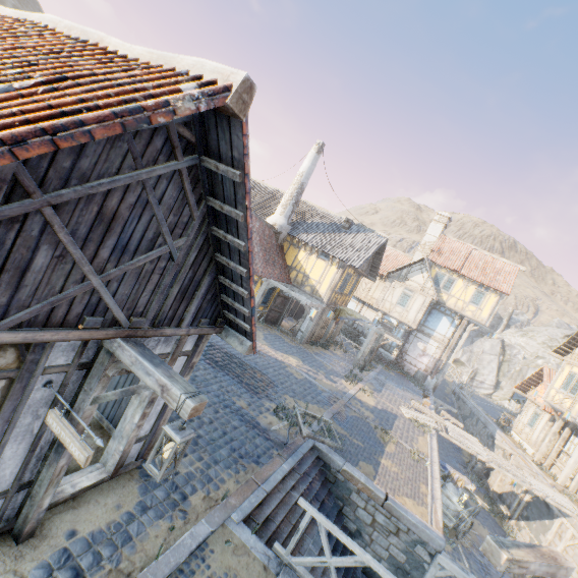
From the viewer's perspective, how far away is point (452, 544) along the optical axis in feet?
48.0

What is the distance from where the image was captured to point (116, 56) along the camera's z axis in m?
3.30

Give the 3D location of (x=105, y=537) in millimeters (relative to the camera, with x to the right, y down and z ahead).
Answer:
(-2633, 3565, 4880)

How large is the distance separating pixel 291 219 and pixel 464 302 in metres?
16.7

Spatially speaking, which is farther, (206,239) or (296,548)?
(296,548)

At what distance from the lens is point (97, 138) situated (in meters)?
2.13

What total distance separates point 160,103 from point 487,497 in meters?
27.3

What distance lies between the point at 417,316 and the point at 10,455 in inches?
1106

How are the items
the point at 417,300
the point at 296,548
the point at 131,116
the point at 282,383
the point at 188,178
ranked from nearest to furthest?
the point at 131,116
the point at 188,178
the point at 296,548
the point at 282,383
the point at 417,300

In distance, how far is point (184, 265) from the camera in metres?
4.31

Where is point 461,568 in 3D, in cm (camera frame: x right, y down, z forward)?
(447, 720, 859)

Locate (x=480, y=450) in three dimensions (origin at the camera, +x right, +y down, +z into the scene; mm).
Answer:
(10139, 8466, 17263)

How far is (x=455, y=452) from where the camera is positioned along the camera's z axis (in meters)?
26.1

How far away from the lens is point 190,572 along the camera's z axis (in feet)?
16.4

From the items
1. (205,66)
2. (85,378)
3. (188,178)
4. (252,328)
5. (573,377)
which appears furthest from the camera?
(573,377)

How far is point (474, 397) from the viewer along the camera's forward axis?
121 feet

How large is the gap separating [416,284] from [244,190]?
27.7m

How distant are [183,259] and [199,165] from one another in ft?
4.07

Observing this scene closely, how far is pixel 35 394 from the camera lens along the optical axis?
149 inches

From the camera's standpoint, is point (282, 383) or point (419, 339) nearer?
point (282, 383)

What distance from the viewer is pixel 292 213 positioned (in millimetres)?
21422

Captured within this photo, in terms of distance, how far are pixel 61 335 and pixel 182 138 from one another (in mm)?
2343

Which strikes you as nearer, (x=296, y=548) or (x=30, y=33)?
(x=30, y=33)
